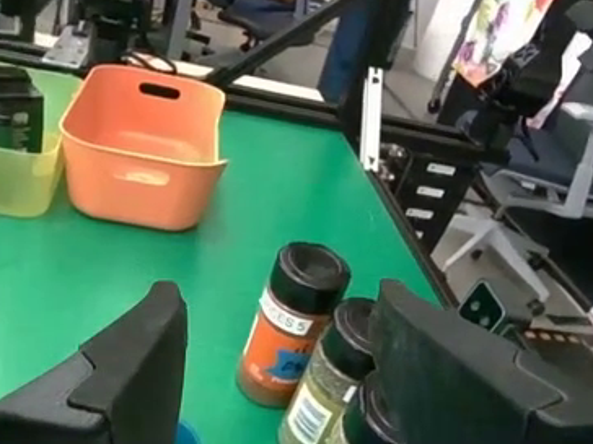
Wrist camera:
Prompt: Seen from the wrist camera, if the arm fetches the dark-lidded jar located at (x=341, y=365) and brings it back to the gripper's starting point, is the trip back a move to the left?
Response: yes

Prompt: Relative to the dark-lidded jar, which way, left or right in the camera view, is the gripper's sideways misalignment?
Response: left

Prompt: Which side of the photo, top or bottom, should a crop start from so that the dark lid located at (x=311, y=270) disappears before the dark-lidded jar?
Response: top

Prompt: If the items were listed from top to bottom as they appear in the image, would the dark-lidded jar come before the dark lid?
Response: no

